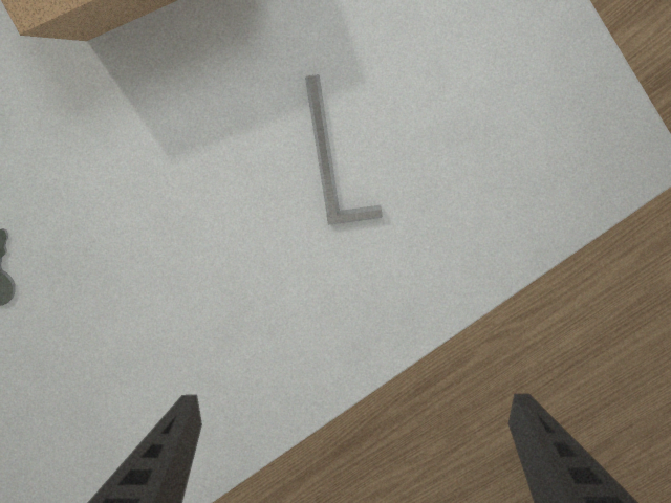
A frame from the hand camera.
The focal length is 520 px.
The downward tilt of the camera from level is 70 degrees.
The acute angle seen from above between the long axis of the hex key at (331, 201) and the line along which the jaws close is 82 degrees.
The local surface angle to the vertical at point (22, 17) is 90 degrees.
